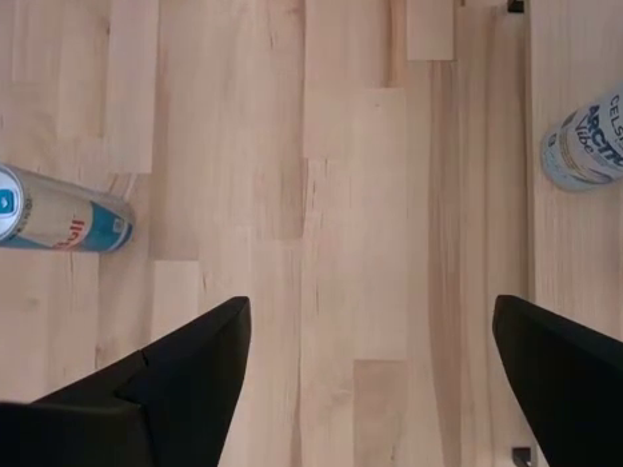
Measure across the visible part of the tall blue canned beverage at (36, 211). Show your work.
Actual size ≈ 4.7 cm
Edge pixels: (34, 247), (39, 174)
Size in the image = √((39 − 34)² + (247 − 174)²) = 73 px
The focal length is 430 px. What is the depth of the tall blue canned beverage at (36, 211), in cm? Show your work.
Depth = focal length × actual size / size in the image = 430 × 4.7 / 73 = 27.7 cm
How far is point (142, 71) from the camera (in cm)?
39.7
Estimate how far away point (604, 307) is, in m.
0.329
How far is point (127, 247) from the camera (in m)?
0.387
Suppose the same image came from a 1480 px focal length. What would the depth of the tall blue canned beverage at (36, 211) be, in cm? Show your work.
Depth = focal length × actual size / size in the image = 1480 × 4.7 / 73 = 95.3 cm
